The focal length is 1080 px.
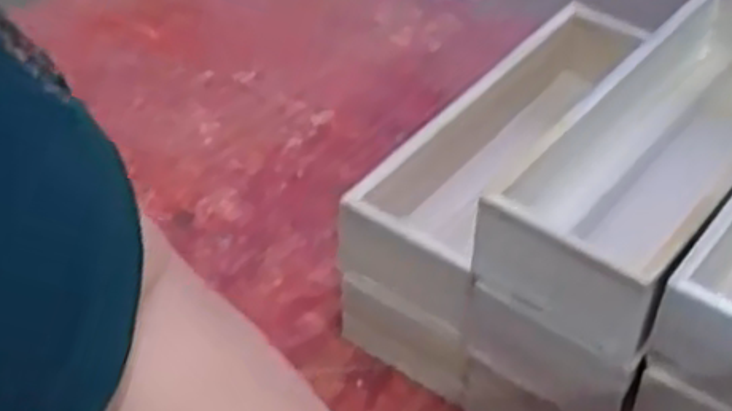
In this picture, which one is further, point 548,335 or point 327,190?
point 327,190

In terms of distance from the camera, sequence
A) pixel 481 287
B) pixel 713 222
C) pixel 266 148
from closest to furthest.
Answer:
pixel 713 222
pixel 481 287
pixel 266 148

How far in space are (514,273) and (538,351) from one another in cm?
5.5

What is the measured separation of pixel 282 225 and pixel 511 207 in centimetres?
29.2

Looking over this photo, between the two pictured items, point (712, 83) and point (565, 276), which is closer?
point (565, 276)

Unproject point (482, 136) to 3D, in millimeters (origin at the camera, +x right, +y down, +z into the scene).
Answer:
(84, -50, 771)

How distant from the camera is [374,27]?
103.6cm

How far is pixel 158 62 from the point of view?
3.266 ft

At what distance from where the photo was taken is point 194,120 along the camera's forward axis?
906mm

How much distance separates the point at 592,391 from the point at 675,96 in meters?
0.218

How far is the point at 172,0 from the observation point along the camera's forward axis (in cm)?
102.8

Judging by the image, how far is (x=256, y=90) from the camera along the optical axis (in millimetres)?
958

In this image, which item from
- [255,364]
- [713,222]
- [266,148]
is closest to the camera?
[255,364]

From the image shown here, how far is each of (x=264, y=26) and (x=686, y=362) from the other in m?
0.556

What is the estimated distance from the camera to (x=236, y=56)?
97.5 centimetres

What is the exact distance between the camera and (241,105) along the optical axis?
946mm

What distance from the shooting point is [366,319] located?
0.707m

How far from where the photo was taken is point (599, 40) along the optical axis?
2.780ft

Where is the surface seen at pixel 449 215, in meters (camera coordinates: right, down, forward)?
(0.061, 0.008, 0.786)

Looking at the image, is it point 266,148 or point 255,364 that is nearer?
point 255,364

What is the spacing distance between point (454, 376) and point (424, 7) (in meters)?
0.455

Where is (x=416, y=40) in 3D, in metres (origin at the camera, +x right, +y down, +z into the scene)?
(0.047, -0.153, 0.998)
